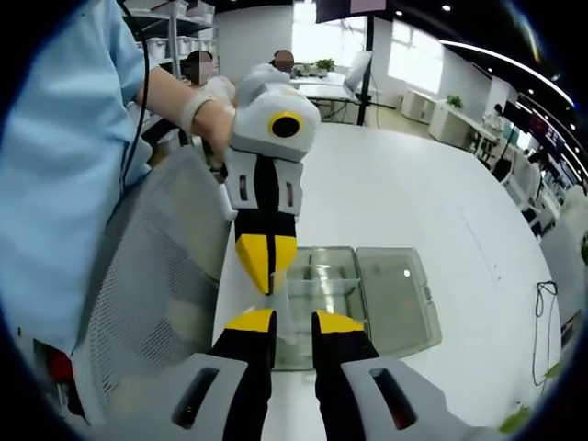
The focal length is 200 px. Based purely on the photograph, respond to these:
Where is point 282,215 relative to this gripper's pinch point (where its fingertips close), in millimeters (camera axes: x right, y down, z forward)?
(-15, -70, 40)

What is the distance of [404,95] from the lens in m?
3.34

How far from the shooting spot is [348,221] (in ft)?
1.16

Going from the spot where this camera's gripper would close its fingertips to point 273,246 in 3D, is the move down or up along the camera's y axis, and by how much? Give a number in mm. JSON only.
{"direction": "up", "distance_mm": 44}

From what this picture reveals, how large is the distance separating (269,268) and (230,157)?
10.3cm

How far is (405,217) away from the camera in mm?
366

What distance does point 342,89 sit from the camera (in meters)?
0.82

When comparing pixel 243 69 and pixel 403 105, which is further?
pixel 403 105

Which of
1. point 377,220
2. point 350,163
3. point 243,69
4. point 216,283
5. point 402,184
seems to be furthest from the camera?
point 243,69

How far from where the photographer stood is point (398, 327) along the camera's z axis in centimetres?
20.2

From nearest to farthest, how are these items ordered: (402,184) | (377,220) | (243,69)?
1. (377,220)
2. (402,184)
3. (243,69)

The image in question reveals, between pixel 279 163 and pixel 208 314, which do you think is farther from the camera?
pixel 208 314

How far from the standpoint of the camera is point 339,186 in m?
0.43

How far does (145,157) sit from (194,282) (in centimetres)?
20.0

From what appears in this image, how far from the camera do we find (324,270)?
0.944ft

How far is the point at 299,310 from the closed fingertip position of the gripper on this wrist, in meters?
0.13

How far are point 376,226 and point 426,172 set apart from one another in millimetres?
351

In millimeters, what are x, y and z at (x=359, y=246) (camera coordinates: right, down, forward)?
(111, 38, 318)

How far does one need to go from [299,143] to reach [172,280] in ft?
0.81

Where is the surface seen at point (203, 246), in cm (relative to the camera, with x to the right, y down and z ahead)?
(-15.1, 3.7, 29.6)

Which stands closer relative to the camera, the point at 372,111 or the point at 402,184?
the point at 402,184

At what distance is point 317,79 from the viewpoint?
198.5 centimetres

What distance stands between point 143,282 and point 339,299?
0.888 feet

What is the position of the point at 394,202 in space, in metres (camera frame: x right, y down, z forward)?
(0.225, -0.050, 0.396)

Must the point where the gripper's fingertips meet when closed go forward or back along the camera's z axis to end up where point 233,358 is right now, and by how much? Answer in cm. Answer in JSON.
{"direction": "back", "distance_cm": 6.8}

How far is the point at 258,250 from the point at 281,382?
0.18 metres

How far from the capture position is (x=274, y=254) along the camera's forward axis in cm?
15.2
